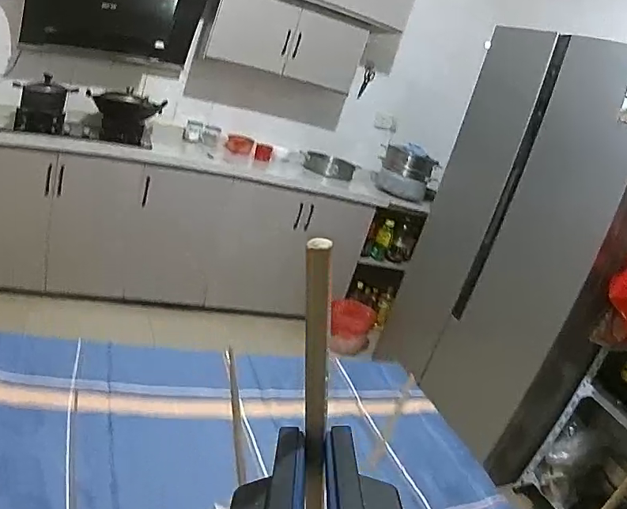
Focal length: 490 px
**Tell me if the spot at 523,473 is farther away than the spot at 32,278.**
no

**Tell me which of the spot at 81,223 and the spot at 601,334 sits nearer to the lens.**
the spot at 601,334

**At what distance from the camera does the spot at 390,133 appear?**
2.99 m

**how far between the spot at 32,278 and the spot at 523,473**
2.35 m

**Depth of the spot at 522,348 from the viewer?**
1.57 m

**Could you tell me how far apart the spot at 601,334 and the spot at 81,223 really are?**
2.14 m

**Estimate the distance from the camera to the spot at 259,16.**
2.15 m

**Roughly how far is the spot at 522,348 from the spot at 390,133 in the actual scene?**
1.80 m

